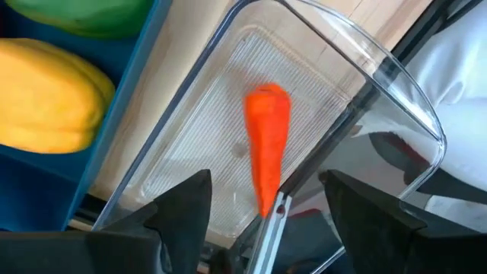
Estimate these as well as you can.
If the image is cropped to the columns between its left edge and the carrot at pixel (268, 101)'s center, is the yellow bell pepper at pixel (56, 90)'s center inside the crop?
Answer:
yes
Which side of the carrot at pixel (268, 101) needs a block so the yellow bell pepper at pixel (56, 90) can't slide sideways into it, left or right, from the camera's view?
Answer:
left
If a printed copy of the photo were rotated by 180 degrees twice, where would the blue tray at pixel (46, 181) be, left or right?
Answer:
left
